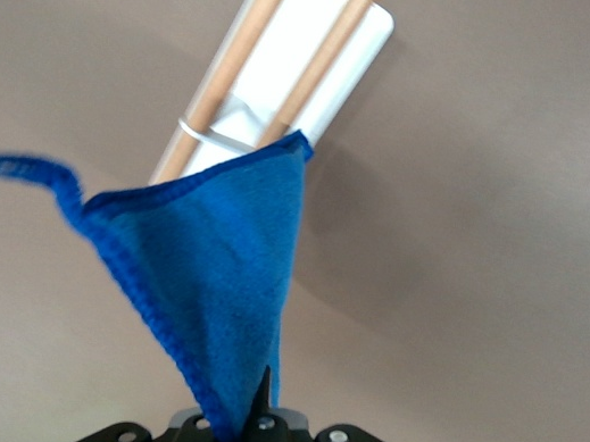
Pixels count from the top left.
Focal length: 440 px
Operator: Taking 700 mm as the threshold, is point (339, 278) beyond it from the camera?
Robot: no
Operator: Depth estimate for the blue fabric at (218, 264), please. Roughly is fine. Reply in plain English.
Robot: The image puts the blue fabric at (218, 264) at a depth of 136 mm.
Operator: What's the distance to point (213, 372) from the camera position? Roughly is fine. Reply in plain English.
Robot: The distance from the camera to point (213, 372) is 115 mm.
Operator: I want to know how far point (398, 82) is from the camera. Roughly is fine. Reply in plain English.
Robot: Point (398, 82) sits 374 mm from the camera.
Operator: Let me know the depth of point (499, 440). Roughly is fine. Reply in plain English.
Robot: The depth at point (499, 440) is 495 mm.
